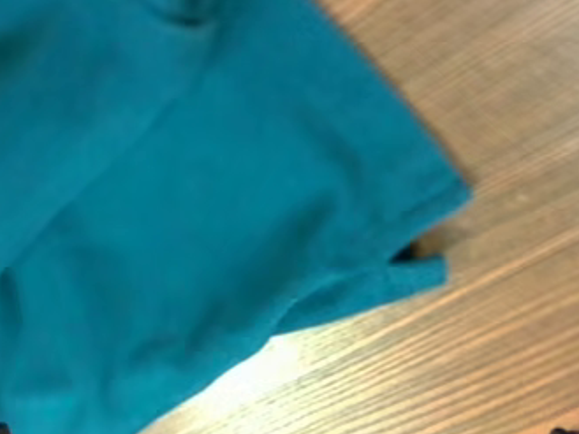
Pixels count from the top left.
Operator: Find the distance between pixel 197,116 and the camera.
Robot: 202 mm
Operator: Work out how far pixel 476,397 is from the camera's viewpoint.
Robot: 278 mm
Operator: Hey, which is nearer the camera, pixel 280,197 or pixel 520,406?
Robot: pixel 280,197
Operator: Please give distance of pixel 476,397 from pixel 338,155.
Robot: 152 mm
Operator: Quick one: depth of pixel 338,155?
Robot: 208 mm
